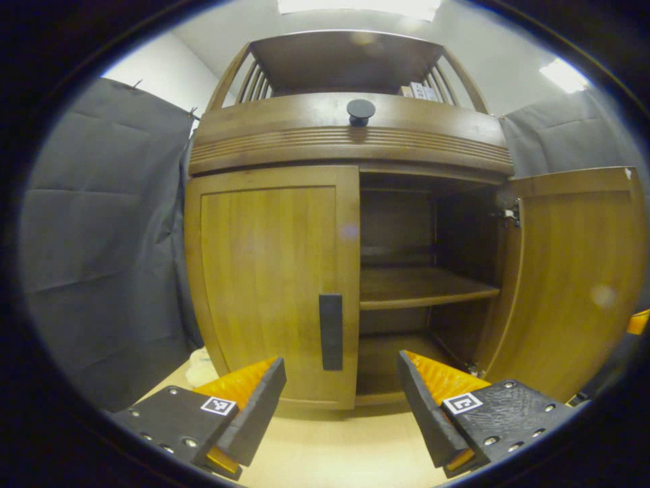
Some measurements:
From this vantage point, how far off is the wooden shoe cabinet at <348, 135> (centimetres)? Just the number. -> 29.8
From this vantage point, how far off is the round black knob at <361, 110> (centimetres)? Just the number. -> 25.6
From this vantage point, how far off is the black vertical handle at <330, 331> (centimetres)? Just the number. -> 28.5
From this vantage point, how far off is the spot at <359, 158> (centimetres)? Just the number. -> 30.3
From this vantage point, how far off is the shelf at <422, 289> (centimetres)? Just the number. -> 37.7
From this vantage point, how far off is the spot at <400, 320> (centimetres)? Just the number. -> 70.4
